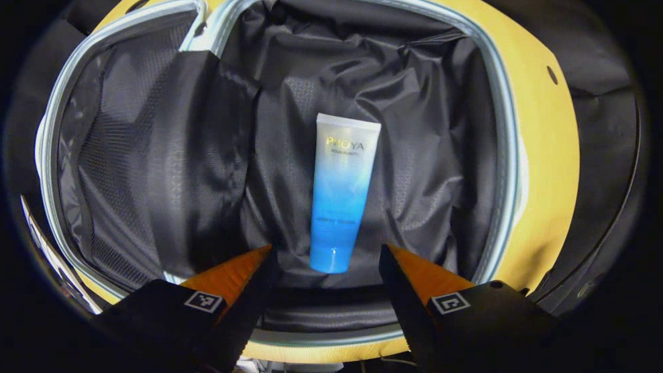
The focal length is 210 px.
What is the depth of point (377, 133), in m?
0.155
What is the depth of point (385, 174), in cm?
16.6
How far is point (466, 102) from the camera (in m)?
0.156
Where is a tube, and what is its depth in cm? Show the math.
Position in the image: (342, 194)
Endpoints: (312, 191), (367, 201)
Span in the image = √((367 − 312)² + (201 − 191)²) = 56 px
Actual span ≈ 3.9 cm
Depth = focal length × actual span ÷ span in the image = 210 × 3.9 ÷ 56 = 14.6 cm
